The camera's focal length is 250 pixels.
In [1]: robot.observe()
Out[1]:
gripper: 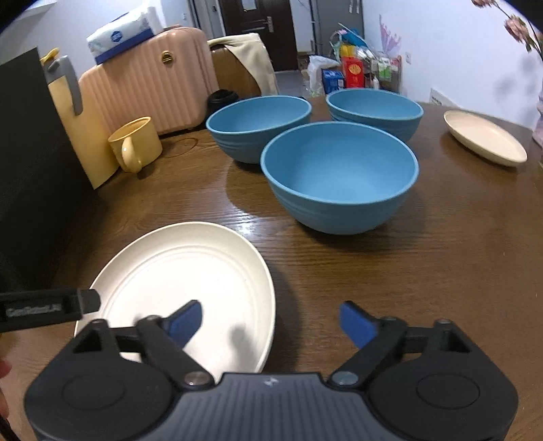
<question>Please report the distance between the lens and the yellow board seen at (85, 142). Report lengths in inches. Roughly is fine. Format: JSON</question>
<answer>{"answer_in": 14}</answer>
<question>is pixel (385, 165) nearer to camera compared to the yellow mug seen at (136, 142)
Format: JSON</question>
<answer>{"answer": true}</answer>
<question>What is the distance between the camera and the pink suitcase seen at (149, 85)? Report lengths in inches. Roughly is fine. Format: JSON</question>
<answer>{"answer_in": 16}</answer>
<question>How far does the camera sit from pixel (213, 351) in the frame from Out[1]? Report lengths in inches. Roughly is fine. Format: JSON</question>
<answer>{"answer_in": 7}</answer>
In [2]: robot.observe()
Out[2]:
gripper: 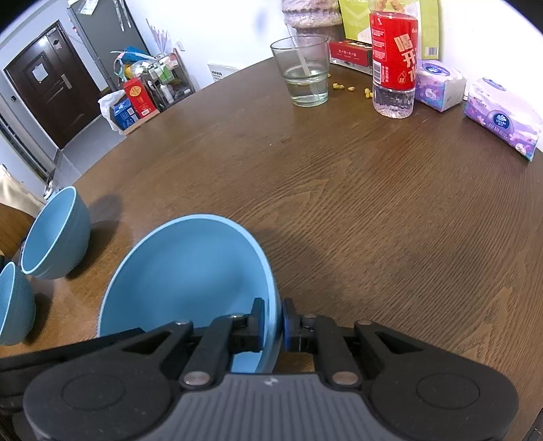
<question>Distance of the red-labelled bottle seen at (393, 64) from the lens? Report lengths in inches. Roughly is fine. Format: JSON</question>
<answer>{"answer_in": 9}</answer>
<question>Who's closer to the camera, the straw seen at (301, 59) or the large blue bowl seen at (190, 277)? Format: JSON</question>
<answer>{"answer": "large blue bowl"}</answer>
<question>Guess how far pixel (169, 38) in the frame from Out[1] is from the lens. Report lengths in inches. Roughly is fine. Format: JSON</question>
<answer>{"answer_in": 13}</answer>
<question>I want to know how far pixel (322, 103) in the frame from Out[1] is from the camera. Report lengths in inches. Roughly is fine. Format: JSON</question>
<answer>{"answer_in": 20}</answer>
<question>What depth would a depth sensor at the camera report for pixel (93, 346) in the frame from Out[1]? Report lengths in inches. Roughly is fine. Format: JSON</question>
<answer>{"answer_in": 3}</answer>
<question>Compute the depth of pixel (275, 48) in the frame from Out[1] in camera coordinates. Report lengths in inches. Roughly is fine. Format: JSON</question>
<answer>{"answer_in": 141}</answer>
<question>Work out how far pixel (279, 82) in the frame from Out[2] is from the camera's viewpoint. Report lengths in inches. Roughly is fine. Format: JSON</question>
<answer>{"answer_in": 17}</answer>
